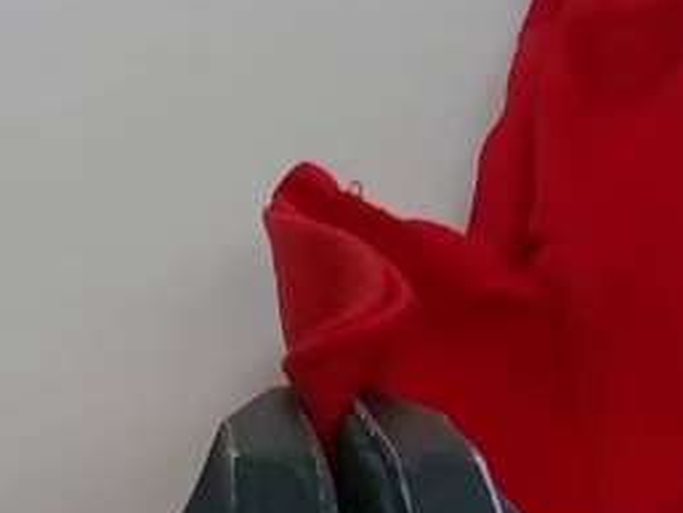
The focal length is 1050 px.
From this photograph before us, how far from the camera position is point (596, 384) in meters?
0.16

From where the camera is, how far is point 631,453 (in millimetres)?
147

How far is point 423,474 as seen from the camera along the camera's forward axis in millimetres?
73

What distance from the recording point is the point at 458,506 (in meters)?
0.07

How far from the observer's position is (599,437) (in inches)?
5.89

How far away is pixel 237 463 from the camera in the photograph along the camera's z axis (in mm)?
71

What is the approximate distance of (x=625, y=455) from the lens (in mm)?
146

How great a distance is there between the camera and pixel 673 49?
0.734ft
